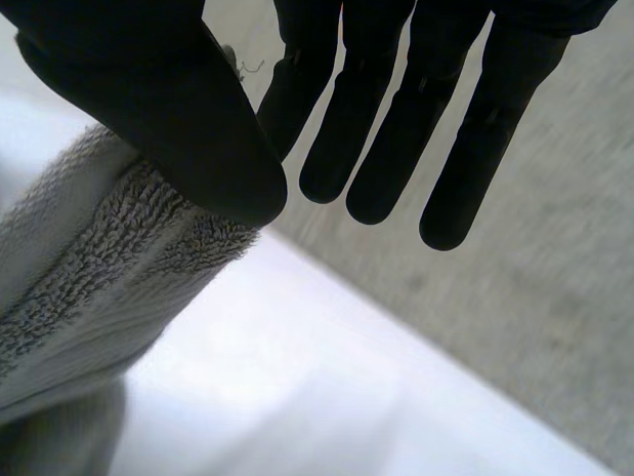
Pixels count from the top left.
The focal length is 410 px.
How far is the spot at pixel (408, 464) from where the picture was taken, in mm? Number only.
364
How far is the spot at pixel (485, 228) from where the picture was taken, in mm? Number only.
574
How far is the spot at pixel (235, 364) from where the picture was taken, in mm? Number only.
378
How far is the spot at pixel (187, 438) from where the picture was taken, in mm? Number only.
294
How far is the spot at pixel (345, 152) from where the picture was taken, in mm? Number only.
136
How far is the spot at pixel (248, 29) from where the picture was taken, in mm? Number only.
723
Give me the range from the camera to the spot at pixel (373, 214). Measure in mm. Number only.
135
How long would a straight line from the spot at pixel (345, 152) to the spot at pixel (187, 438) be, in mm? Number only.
258
